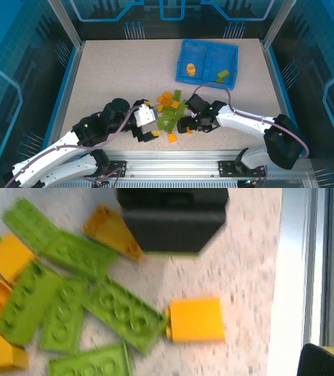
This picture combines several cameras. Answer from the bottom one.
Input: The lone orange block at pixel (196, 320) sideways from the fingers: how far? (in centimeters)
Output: right 5.5cm
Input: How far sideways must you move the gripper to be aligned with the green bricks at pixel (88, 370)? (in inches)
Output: left 1.1in
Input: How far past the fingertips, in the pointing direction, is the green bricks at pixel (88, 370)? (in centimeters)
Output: about 13.5cm
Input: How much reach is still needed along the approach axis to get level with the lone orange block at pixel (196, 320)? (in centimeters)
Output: about 14.9cm
